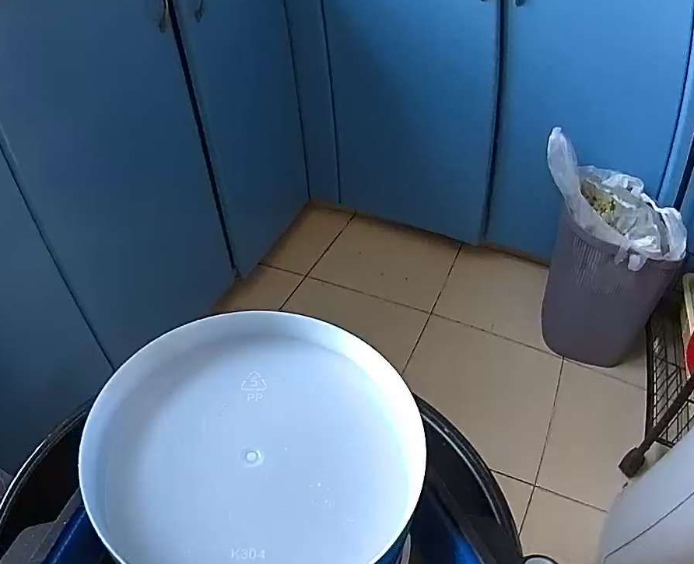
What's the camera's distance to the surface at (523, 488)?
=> Approx. 693 mm.
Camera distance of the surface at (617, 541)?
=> Approx. 557 mm.
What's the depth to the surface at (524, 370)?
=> Approx. 879 mm.
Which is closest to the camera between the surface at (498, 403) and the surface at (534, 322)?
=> The surface at (498, 403).
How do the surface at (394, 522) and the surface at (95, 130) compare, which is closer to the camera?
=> The surface at (394, 522).
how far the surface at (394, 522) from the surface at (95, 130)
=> Approx. 670 mm.
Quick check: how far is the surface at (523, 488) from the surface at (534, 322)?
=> Approx. 389 mm.
